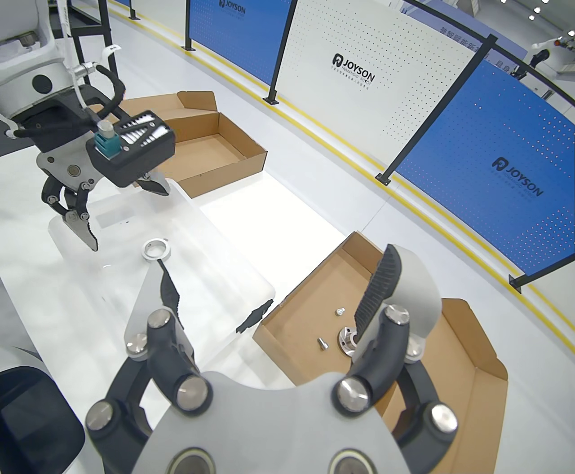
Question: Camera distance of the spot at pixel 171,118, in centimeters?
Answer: 56.8 cm

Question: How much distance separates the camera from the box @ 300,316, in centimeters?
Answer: 40.5 cm

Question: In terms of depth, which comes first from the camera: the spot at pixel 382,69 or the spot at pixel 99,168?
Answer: the spot at pixel 99,168

